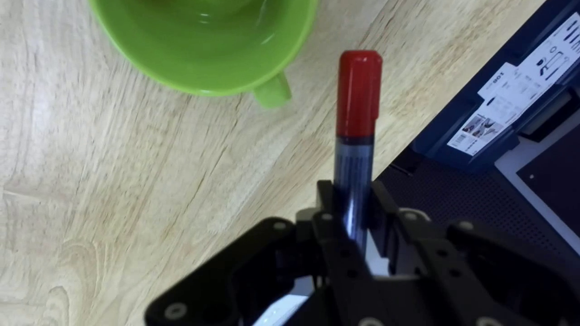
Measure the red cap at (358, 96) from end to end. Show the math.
True size ≈ 3.6 cm
Edge pixels: (356, 136), (361, 50)
Size in the image = √((361 − 356)² + (136 − 50)²) = 86 px
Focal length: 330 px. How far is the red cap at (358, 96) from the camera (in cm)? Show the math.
Distance = focal length × true size ÷ size in the image = 330 × 3.6 ÷ 86 = 13.8 cm
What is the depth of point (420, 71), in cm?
28.8
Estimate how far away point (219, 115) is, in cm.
27.4
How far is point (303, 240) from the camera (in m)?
0.12
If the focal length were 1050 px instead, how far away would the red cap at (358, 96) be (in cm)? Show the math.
Distance = focal length × true size ÷ size in the image = 1050 × 3.6 ÷ 86 = 44.0 cm
